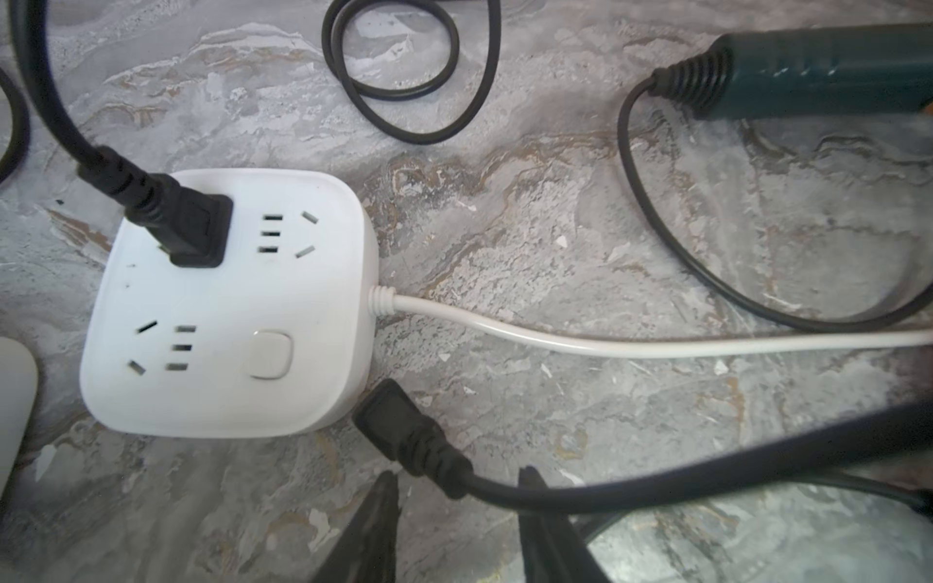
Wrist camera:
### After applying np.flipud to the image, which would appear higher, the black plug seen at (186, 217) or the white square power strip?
the white square power strip

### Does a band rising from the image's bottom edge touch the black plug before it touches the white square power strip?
no

